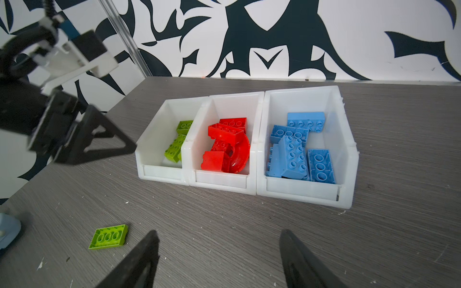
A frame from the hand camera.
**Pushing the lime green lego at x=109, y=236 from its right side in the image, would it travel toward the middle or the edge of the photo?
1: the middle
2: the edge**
2

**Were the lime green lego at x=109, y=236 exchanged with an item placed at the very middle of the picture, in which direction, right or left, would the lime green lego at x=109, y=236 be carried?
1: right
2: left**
1

